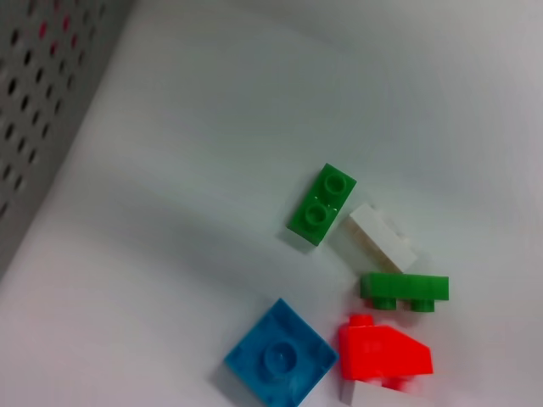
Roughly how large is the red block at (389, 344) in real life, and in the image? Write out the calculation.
True span ~ 3.0 cm
Edge pixels: (339, 349), (418, 342)
Span in the image = sqrt((418 - 339)**2 + (349 - 342)**2) = 79 px
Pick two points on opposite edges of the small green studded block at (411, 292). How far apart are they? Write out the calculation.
True span ~ 3.3 cm
Edge pixels: (361, 290), (448, 295)
Span in the image = sqrt((448 - 361)**2 + (295 - 290)**2) = 87 px
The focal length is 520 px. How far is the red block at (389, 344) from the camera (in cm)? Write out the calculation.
Depth = focal length * true span / span in the image = 520 * 3.0 / 79 = 19.7 cm
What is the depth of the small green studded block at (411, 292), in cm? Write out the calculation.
Depth = focal length * true span / span in the image = 520 * 3.3 / 87 = 19.7 cm
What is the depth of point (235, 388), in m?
0.20
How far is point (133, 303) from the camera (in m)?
0.20
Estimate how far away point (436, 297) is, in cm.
20.3
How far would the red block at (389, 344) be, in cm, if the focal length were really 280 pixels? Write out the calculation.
Depth = focal length * true span / span in the image = 280 * 3.0 / 79 = 10.6 cm
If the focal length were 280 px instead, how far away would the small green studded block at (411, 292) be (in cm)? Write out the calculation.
Depth = focal length * true span / span in the image = 280 * 3.3 / 87 = 10.6 cm
